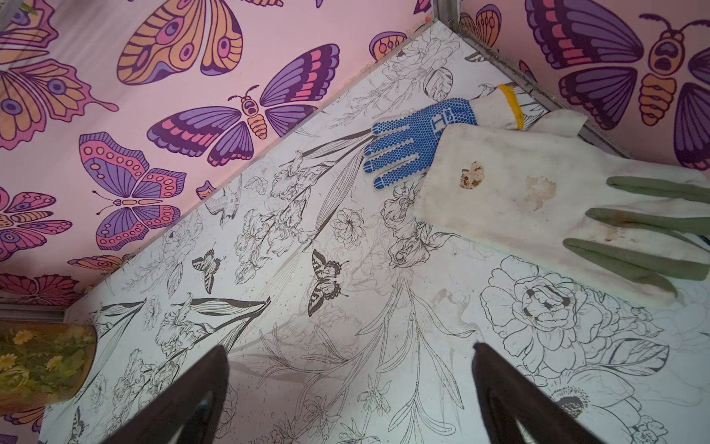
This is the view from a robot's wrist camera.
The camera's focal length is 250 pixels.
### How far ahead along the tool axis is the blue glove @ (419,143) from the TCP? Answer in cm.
31.2 centimeters.

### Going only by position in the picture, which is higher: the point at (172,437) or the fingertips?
The fingertips.

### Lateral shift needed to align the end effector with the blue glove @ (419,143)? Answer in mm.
Right by 100 millimeters.

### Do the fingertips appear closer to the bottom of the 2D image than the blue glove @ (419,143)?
Yes.

